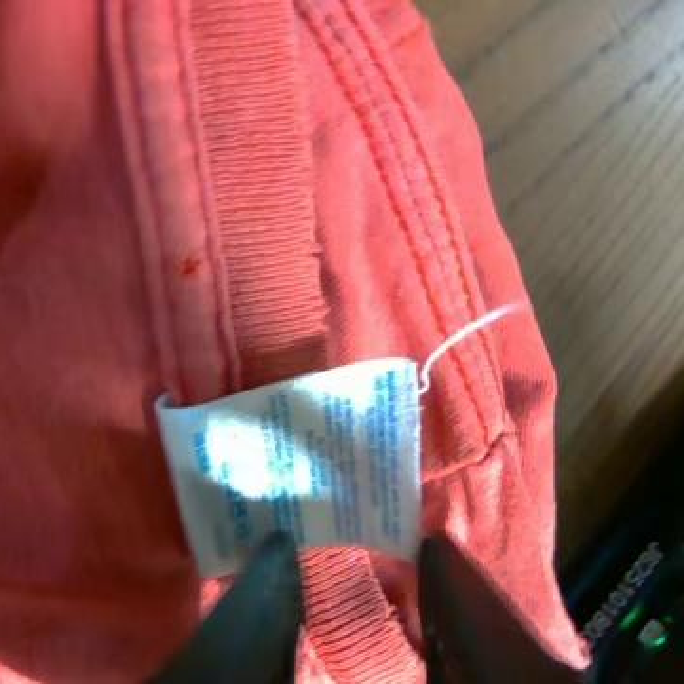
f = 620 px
Prompt: What's the left-right separation from the fingertips to the white label at pixel <293, 455>?
Response: Left 8mm

Prompt: Which direction along the image's vertical axis must the gripper shift to point at the cloth at pixel <109, 202>?
Response: Up

Prompt: what's the forward distance to the cloth at pixel <109, 202> from the fingertips along the approach axis
Response: 7mm

Prompt: Determine, in the wrist camera frame, whether the TCP must shift up or down to point straight at the white label at pixel <293, 455>.
Response: Up

Prompt: Camera-to-white label at pixel <293, 455> range?
Response: 86mm

Prompt: Is the gripper currently to the right of the cloth at pixel <109, 202>, so that it must move left? True or false?
Response: True

